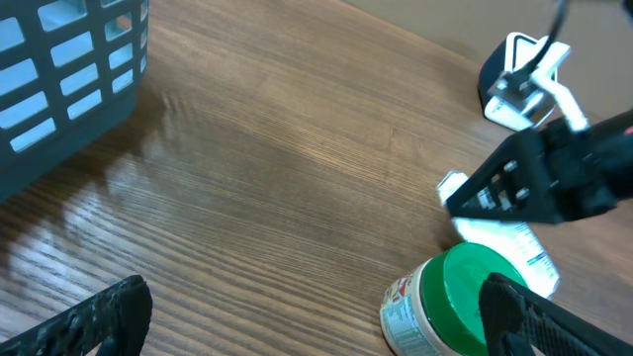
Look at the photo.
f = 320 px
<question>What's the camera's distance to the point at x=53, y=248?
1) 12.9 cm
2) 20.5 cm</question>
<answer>2)</answer>
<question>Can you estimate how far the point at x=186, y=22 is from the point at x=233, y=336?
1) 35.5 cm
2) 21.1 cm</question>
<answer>1)</answer>
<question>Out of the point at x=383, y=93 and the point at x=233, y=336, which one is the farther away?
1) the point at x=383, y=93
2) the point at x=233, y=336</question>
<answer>1)</answer>
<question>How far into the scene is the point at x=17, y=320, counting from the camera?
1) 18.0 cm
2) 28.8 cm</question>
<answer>1)</answer>
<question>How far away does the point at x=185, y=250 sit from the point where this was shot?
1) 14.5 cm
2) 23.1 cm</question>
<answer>2)</answer>
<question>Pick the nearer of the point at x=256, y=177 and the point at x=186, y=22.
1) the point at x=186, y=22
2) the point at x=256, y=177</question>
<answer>2)</answer>
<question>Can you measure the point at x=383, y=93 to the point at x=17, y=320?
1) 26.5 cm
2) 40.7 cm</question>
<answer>2)</answer>
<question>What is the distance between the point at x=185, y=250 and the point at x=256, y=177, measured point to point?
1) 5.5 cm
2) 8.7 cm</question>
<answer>2)</answer>
